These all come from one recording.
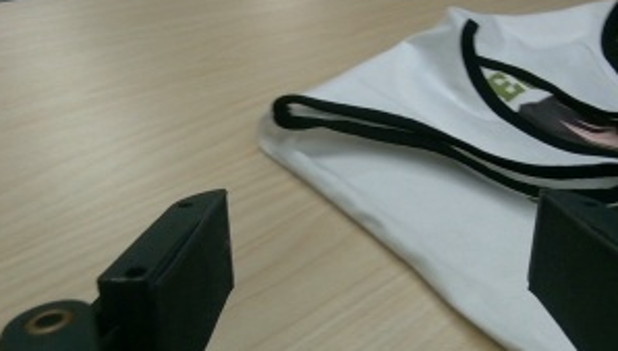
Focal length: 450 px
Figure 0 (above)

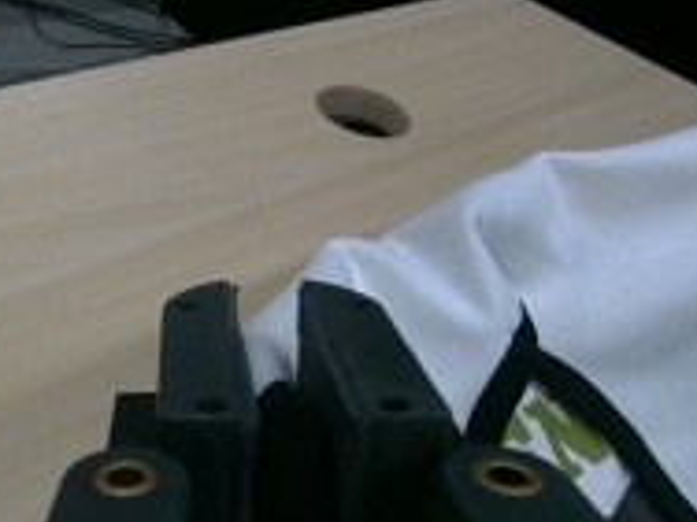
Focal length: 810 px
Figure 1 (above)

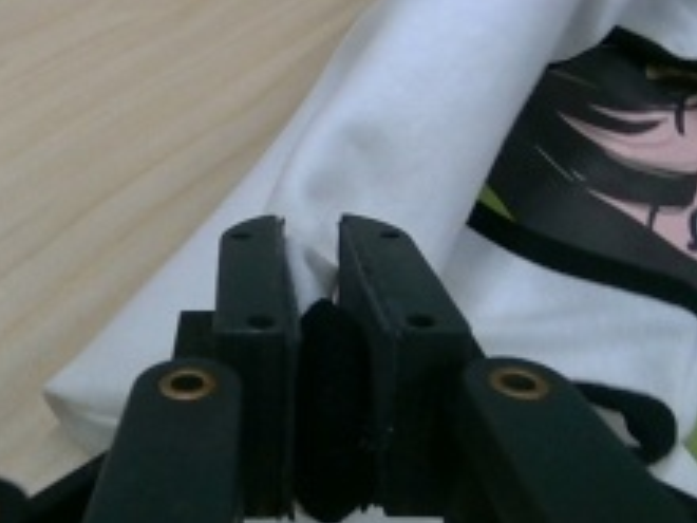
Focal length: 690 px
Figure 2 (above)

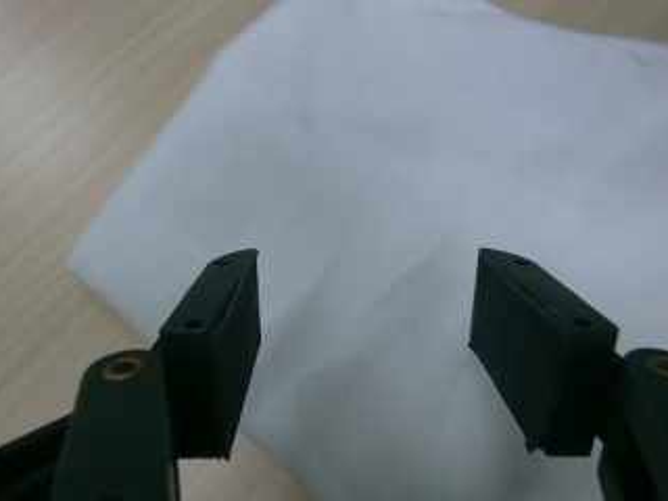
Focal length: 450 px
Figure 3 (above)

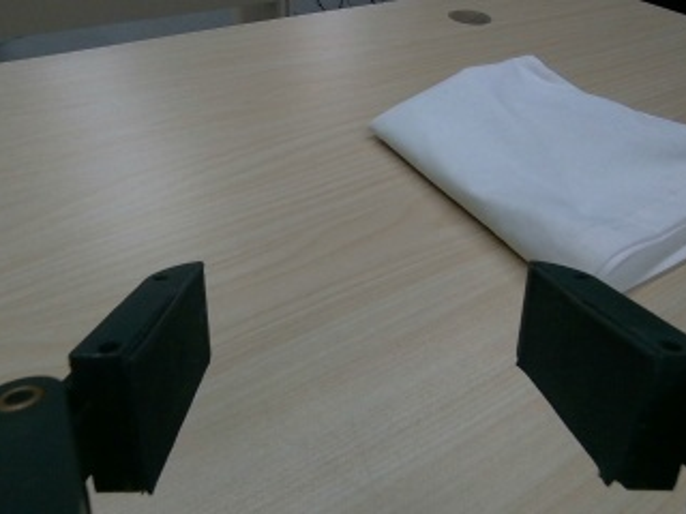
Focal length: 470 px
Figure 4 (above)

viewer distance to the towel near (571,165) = 294 millimeters
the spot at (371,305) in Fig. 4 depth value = 233 millimeters
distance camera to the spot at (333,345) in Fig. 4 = 215 millimeters
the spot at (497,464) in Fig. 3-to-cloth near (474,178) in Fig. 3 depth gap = 31 millimeters
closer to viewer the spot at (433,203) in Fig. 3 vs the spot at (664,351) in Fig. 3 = the spot at (664,351) in Fig. 3
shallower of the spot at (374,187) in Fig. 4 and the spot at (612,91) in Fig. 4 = the spot at (374,187) in Fig. 4
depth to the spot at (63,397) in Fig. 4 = 62 millimeters
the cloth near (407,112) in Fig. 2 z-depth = 135 millimeters
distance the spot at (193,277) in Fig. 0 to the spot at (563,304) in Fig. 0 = 71 millimeters
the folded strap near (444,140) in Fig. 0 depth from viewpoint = 232 millimeters
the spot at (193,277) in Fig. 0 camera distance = 82 millimeters
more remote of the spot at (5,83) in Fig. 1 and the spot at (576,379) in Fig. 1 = the spot at (5,83) in Fig. 1
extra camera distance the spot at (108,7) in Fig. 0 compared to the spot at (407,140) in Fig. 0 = 143 millimeters
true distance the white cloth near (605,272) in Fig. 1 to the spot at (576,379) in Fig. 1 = 35 millimeters
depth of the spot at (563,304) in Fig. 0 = 84 millimeters
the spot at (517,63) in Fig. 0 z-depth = 308 millimeters
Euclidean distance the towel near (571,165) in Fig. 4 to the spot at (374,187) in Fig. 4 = 123 millimeters
